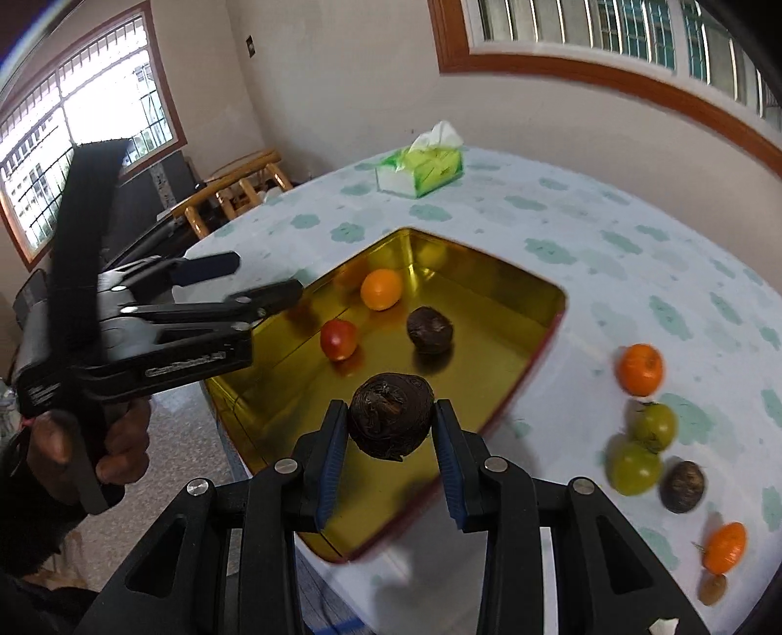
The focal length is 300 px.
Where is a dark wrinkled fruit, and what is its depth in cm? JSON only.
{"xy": [389, 422], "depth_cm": 10.7}
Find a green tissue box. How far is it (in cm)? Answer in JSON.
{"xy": [408, 173], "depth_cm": 41.6}
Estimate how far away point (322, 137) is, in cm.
148.6
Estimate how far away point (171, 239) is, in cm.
158.8
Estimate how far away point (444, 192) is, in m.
0.446
